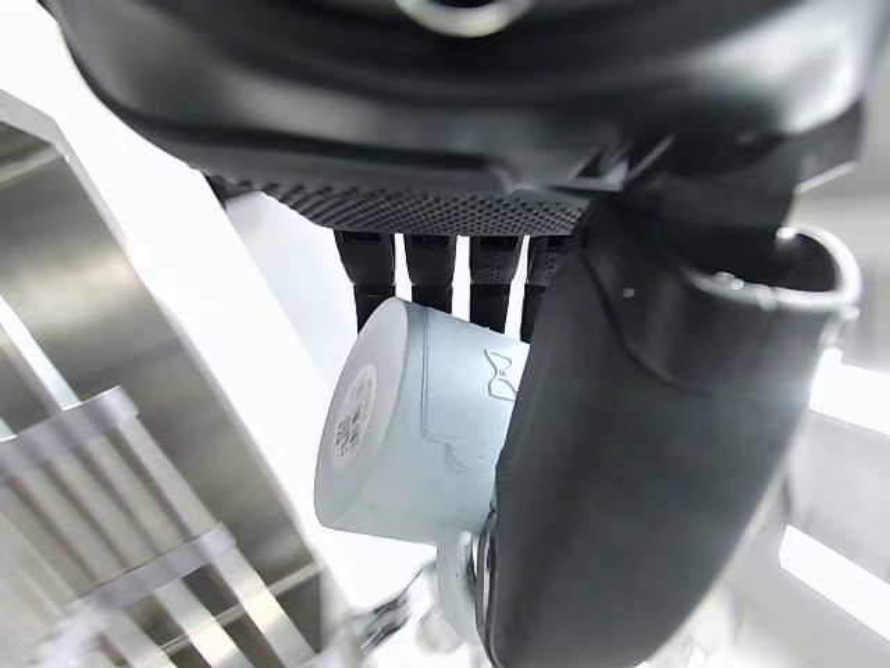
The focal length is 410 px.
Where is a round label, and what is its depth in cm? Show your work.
Location: (353, 416)
Edge pixels: (336, 468), (371, 365)
Span in the image = sqrt((371 - 336)**2 + (468 - 365)**2) = 109 px
Actual span ~ 3.1 cm
Distance = focal length * actual span / span in the image = 410 * 3.1 / 109 = 11.7 cm
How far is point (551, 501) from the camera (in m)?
0.061
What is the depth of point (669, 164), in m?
0.049
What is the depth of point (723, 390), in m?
0.050
